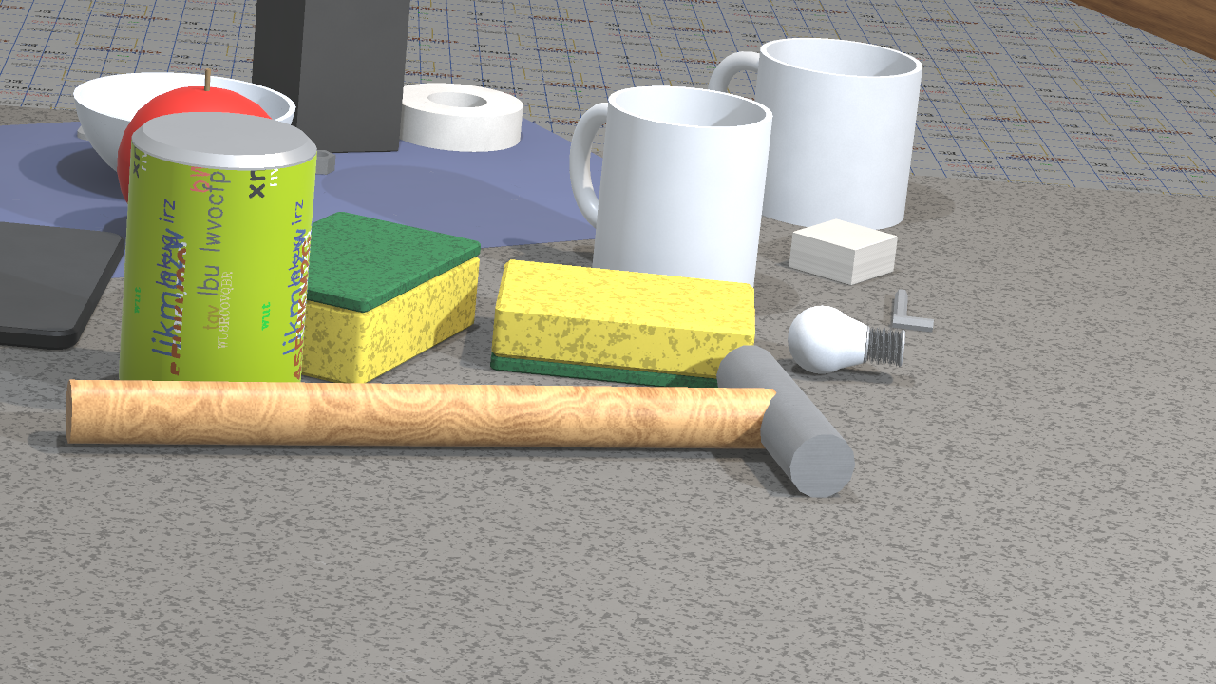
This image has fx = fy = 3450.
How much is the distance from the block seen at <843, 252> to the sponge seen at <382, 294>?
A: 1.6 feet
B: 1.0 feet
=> B
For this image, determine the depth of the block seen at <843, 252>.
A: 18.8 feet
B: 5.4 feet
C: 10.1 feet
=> B
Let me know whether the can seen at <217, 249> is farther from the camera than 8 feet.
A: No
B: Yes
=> A
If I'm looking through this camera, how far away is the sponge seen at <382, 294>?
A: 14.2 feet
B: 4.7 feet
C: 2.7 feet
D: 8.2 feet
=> B
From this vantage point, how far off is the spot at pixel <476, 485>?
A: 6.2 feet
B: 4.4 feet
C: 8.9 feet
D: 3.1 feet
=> B
